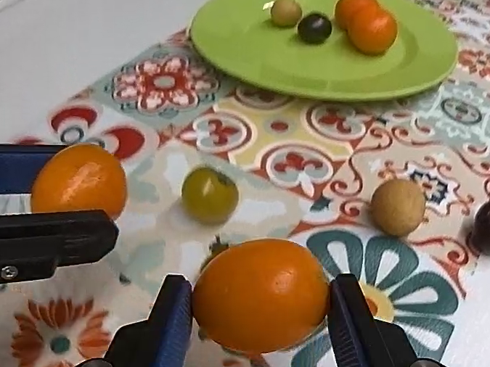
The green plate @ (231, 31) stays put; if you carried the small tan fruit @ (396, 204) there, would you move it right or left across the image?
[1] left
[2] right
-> 1
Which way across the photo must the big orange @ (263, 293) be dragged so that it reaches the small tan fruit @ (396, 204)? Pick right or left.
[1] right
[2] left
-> 1
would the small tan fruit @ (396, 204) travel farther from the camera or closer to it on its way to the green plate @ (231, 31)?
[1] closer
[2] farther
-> 2
